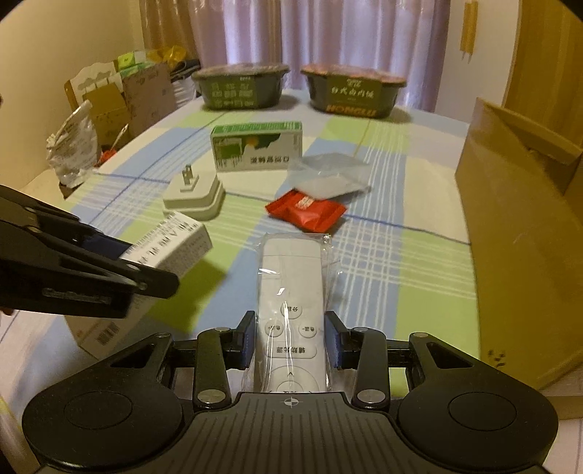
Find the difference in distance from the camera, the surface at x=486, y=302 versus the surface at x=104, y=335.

Roughly 5 centimetres

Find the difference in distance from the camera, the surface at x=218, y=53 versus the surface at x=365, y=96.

Roughly 82 centimetres

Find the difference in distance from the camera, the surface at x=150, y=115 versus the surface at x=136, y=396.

Roughly 98 centimetres

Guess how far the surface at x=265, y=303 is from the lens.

Roughly 14 centimetres

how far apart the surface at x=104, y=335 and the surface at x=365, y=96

Roughly 52 centimetres

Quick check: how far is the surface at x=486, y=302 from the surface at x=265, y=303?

Roughly 18 centimetres

